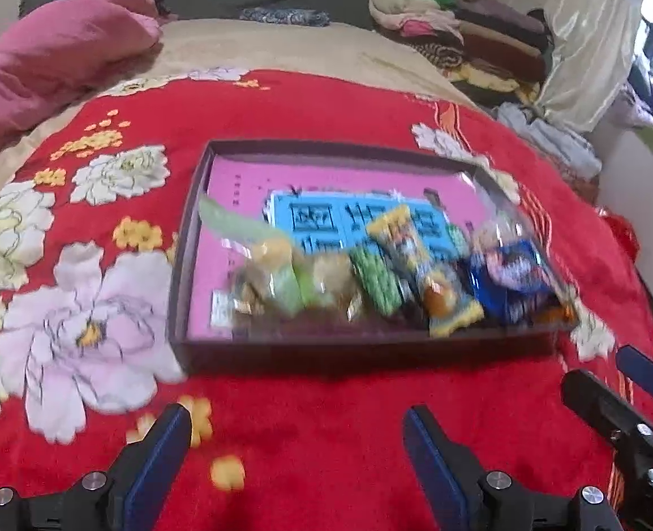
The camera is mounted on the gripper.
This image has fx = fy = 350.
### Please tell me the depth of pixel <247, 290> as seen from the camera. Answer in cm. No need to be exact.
20 centimeters.

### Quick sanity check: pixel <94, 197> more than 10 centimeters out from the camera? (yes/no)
Yes.

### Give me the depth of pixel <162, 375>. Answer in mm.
172 millimeters.

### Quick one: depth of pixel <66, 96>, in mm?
499 millimeters.

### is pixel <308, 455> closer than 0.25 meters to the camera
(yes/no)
Yes.

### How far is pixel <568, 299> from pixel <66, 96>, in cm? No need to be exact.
85 centimeters.

